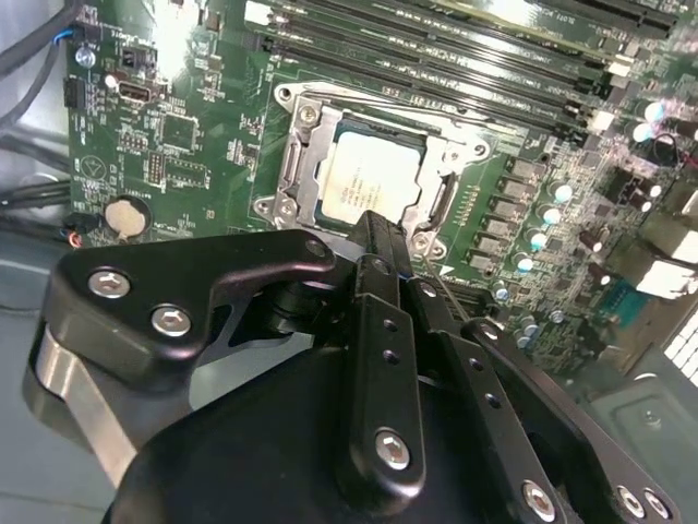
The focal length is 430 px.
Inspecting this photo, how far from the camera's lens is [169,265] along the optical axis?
0.267 feet

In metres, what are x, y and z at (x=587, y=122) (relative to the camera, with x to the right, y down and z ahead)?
(0.104, -0.060, 0.186)

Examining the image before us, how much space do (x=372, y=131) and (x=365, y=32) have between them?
1.63 inches

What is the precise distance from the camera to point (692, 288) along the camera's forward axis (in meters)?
0.208

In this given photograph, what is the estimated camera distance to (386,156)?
0.201 m

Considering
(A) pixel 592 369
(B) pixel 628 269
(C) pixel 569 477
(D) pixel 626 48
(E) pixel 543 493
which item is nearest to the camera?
(E) pixel 543 493

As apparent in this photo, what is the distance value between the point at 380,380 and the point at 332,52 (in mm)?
157

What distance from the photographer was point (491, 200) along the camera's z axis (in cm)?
22.0

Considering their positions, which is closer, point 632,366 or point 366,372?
point 366,372

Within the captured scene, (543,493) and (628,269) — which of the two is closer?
(543,493)

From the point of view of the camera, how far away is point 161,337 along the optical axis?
6.6 centimetres

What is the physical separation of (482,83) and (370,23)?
0.056 metres

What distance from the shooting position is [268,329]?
0.108 m

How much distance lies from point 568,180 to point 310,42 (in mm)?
141

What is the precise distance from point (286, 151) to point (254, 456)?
6.48 inches

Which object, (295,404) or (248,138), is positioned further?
(248,138)

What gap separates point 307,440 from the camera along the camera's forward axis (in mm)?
66

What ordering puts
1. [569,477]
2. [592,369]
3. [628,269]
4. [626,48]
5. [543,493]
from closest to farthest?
[543,493] < [569,477] < [626,48] < [628,269] < [592,369]

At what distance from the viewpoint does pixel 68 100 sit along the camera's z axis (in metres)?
0.195

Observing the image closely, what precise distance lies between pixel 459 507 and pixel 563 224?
0.640 feet

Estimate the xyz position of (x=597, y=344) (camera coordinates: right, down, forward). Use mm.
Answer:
(140, 48, 240)

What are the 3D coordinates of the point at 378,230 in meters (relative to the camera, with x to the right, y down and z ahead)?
(0.011, -0.010, 0.154)

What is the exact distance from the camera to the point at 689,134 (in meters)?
0.196
